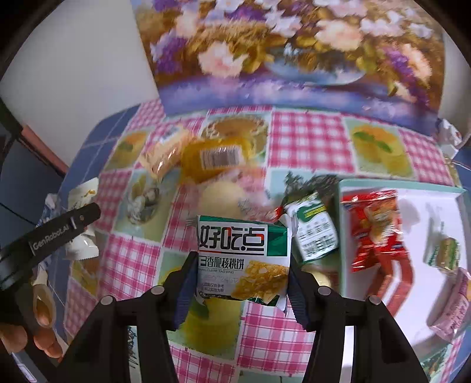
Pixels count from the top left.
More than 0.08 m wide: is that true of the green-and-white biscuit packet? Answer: No.
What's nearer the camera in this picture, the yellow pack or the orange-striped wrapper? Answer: The yellow pack.
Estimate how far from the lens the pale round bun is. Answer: 0.182 m.
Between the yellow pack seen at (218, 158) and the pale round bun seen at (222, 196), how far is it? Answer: 0.052 m.
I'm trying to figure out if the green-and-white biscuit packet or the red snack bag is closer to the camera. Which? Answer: The green-and-white biscuit packet.
